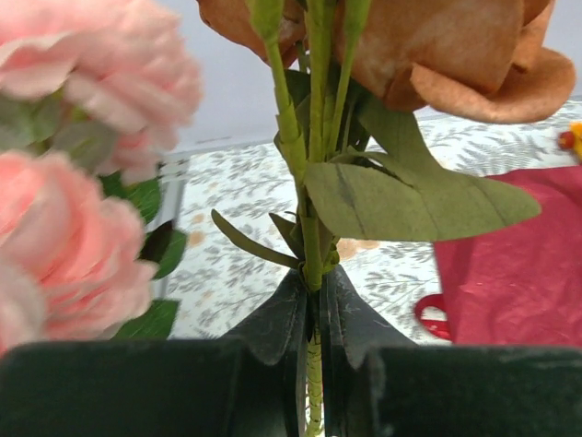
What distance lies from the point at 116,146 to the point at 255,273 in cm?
40.1

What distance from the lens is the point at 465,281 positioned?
471mm

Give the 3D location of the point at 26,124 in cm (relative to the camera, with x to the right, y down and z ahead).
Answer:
(-8.9, -3.2, 14.1)

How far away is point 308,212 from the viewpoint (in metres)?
0.11

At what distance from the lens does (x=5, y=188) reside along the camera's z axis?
0.345ft

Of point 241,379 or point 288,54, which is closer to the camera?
point 241,379

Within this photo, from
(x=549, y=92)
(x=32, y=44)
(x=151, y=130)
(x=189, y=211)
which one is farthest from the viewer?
(x=189, y=211)

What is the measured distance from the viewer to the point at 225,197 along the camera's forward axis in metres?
0.65

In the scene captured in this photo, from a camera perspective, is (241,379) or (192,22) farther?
(192,22)

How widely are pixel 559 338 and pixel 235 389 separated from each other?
0.50 meters

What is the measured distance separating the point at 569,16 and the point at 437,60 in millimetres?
666

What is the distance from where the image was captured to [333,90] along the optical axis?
0.10m

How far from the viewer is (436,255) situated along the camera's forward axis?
0.51 m

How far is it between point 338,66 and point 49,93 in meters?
0.10

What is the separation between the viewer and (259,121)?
0.70 metres

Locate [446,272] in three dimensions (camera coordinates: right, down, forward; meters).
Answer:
(0.199, 0.069, 0.490)

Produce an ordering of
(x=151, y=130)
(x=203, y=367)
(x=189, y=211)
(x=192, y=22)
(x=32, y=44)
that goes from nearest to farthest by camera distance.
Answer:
(x=203, y=367) → (x=32, y=44) → (x=151, y=130) → (x=192, y=22) → (x=189, y=211)

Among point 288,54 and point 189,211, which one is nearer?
point 288,54

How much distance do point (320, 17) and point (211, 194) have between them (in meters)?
0.59

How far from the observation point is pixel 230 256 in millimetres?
575

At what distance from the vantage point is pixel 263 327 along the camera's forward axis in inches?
3.33

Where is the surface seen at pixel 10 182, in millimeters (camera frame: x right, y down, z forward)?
(-71, -9, 107)

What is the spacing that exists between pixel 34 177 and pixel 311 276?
7.9 centimetres
